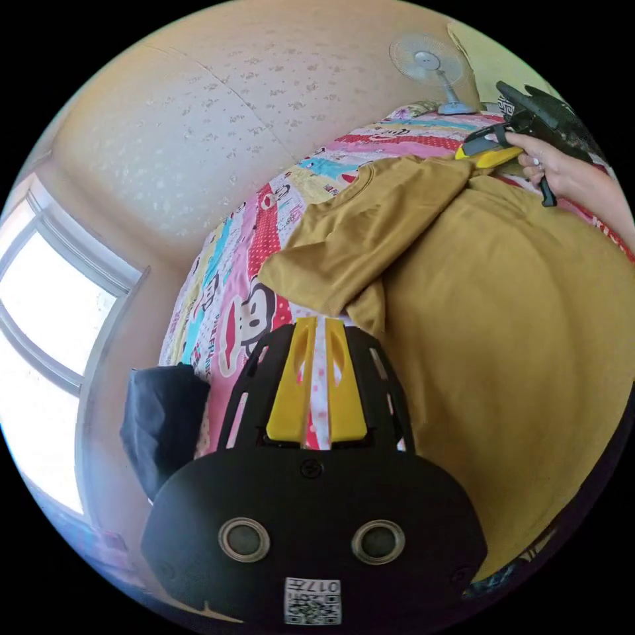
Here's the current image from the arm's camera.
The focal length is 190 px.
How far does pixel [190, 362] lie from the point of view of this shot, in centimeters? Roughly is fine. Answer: Depth: 47 cm.
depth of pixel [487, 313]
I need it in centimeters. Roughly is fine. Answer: 15 cm from the camera.
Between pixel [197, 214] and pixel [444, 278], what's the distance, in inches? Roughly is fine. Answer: About 68 in.
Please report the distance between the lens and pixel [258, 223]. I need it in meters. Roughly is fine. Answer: 0.72 m, roughly.
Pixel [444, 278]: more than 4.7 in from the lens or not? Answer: yep
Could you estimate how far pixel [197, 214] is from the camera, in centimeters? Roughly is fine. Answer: It's about 118 cm away.
